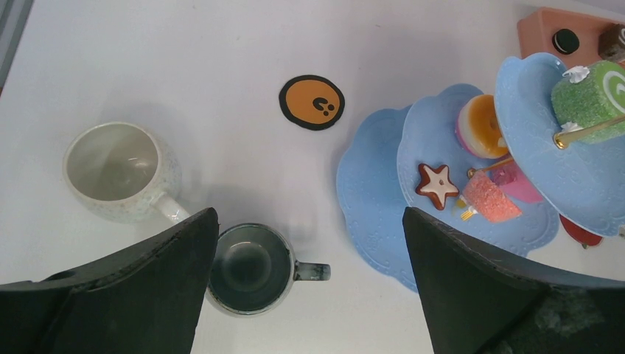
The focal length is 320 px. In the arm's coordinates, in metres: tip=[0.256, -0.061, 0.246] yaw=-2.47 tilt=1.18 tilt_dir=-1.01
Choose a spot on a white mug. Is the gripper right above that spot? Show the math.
White mug: at (120, 162)
Where the gripper would land: (266, 245)
Gap right in the picture ≈ -0.157 m
Gap up in the picture ≈ 0.087 m
Picture right, in the arm's axes = (cos(yaw), sin(yaw)) = (cos(-2.47), sin(-2.47)) = (-0.783, -0.622)
Picture up, in the arm's axes = (-sin(yaw), cos(yaw)) = (0.622, -0.783)
Move = gap right × picture right + gap up × picture up = -0.157 × (-0.783, -0.622) + 0.087 × (0.622, -0.783) = (0.177, 0.030) m
New position = tip + move = (0.256, -0.061) + (0.177, 0.030) = (0.433, -0.031) m
Distance to move = √(0.177² + 0.030²) = 0.180 m
Lined up (within 0.02 m)? 0.180 ≥ 0.02, so no
